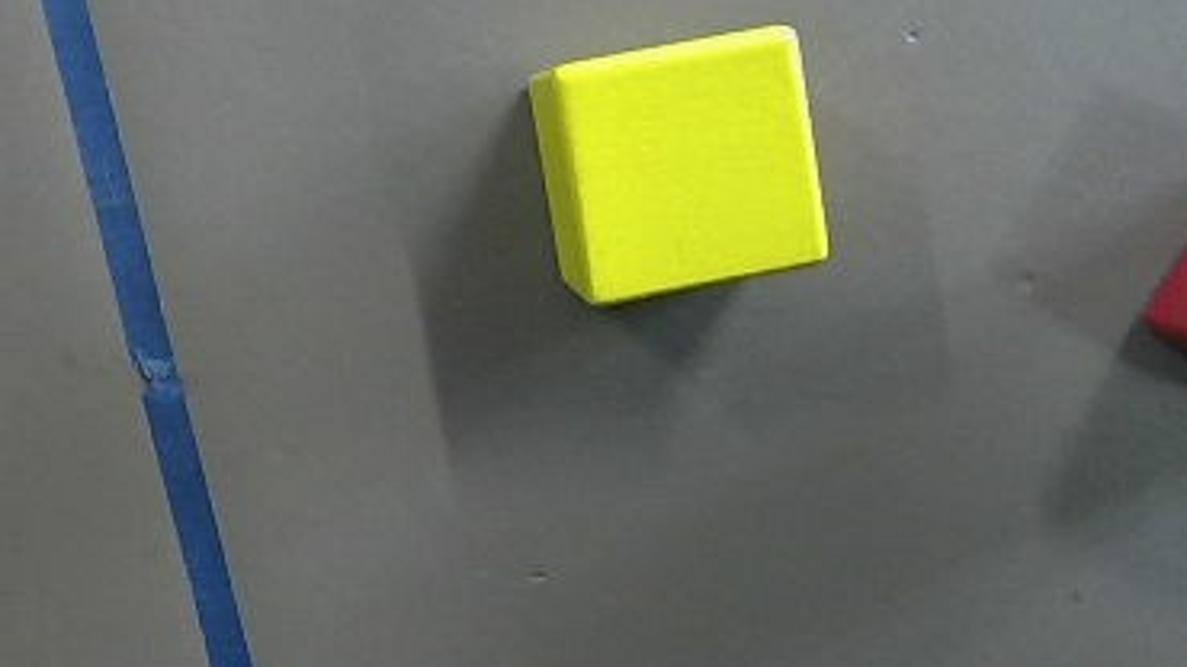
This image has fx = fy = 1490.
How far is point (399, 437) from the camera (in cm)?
35.2
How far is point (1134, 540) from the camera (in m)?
0.36
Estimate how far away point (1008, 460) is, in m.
0.36
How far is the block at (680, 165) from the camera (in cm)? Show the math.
True span ≈ 4.8 cm
Endpoints: (660, 45), (700, 282)
Span in the image = √((700 - 660)² + (282 - 45)²) = 240 px
Distance from the camera = focal length × true span / span in the image = 1490 × 4.8 / 240 = 29.8 cm
